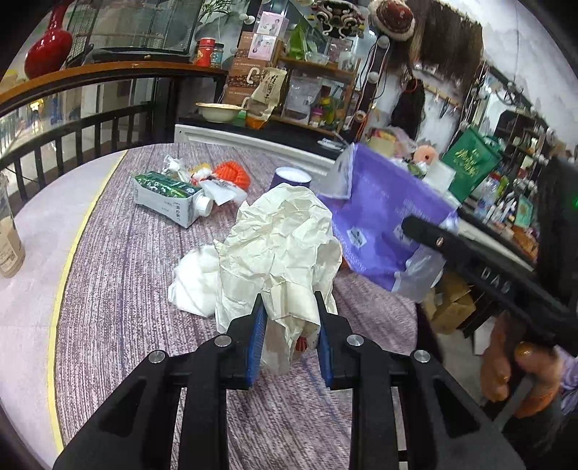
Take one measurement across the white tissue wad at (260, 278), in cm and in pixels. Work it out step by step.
True size ≈ 7.0 cm
Opposite edges: (217, 278), (334, 278)
Size in pixels = 334 - 217 = 117 px
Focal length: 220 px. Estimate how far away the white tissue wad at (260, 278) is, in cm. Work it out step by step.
Distance from the camera = focal length × true size / size in pixels = 220 × 7.0 / 117 = 13.2 cm
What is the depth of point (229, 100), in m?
0.926
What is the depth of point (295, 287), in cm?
10.5
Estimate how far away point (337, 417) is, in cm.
14.2
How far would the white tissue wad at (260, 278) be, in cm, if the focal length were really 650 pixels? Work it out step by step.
Distance from the camera = focal length × true size / size in pixels = 650 × 7.0 / 117 = 38.9 cm
